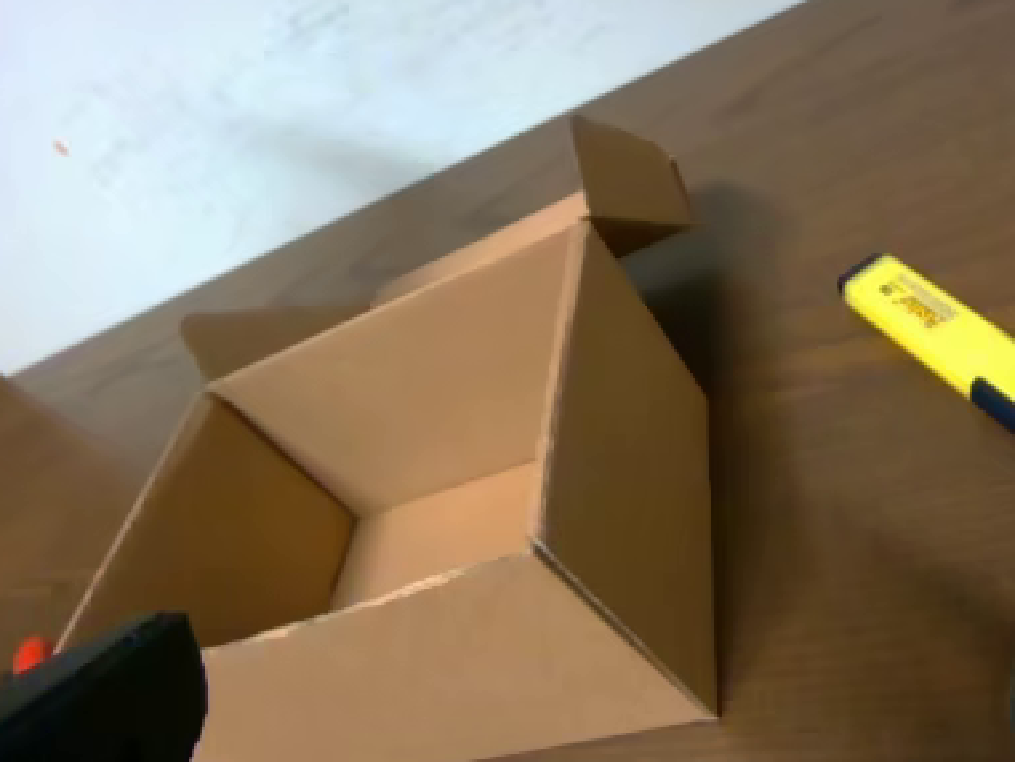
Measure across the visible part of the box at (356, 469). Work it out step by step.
True size: about 21.7 cm
Endpoints: (133, 509), (705, 409)
Size in pixels = sqrt((705 - 133)^2 + (509 - 409)^2) = 581 px
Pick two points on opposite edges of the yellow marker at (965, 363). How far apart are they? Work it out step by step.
True size: about 2.4 cm
Endpoints: (951, 385), (991, 326)
Size in pixels = sqrt((991 - 951)^2 + (385 - 326)^2) = 71 px
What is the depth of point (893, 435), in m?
0.29
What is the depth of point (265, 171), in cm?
72.1
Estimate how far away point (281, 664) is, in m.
0.24
